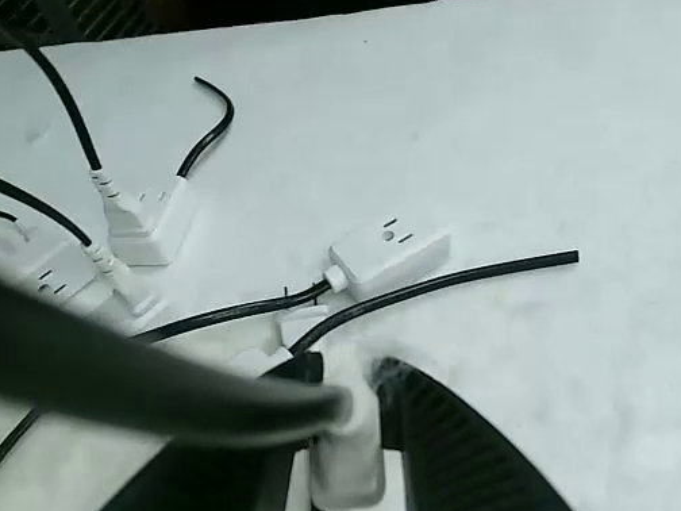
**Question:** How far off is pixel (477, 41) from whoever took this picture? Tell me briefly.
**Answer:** Measured from the camera, pixel (477, 41) is 38.1 cm away.

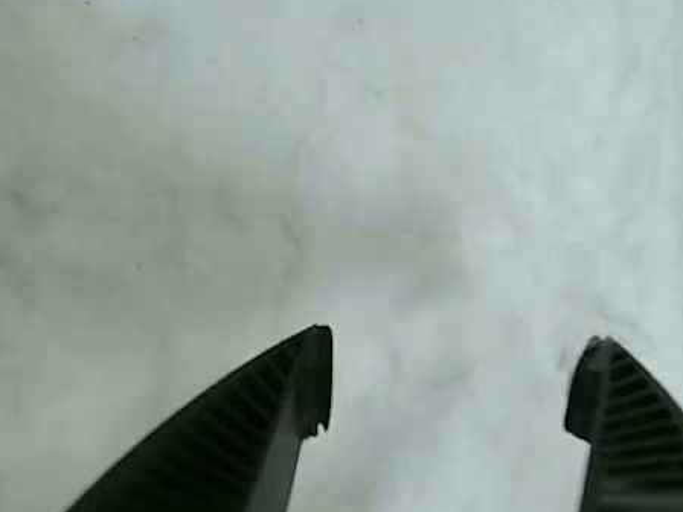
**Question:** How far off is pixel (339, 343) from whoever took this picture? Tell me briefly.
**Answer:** Measured from the camera, pixel (339, 343) is 16.1 cm away.

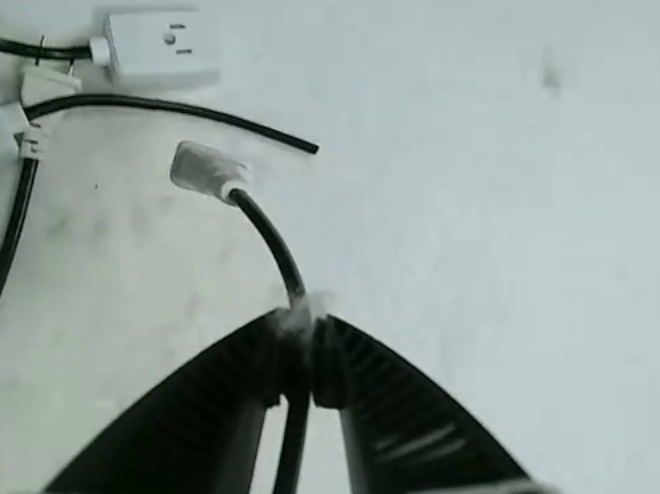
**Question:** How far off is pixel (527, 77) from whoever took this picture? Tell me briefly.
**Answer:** Measured from the camera, pixel (527, 77) is 34.3 cm away.

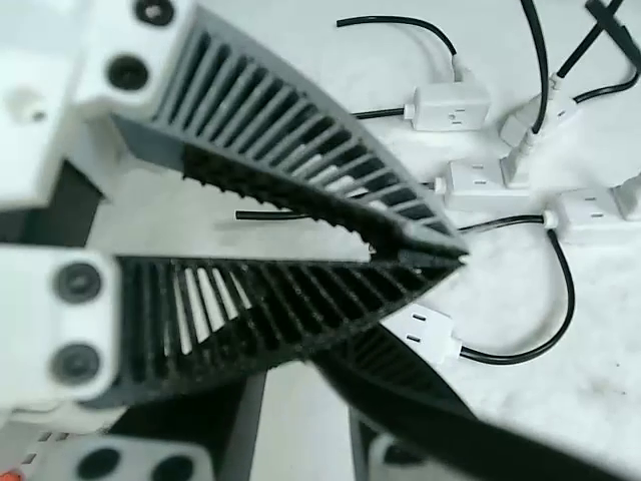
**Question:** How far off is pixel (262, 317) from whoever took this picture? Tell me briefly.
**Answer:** Measured from the camera, pixel (262, 317) is 7.4 cm away.

